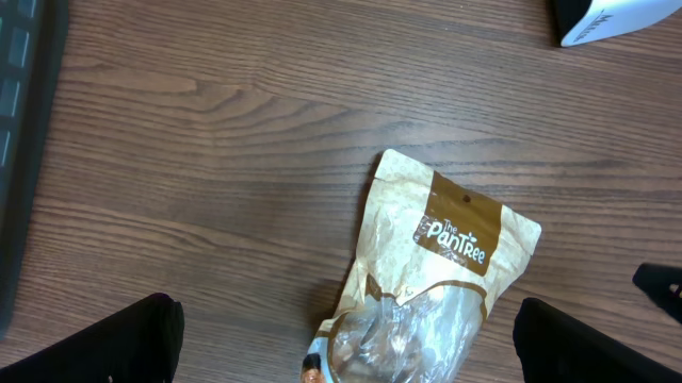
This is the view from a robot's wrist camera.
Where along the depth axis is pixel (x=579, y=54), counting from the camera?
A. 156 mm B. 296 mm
B
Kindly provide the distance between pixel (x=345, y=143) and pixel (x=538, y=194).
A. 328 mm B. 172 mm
B
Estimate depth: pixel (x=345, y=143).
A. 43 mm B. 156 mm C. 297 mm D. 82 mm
C
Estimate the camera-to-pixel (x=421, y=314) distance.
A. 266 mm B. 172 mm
A
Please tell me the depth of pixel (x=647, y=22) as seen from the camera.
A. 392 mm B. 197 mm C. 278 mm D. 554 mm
C
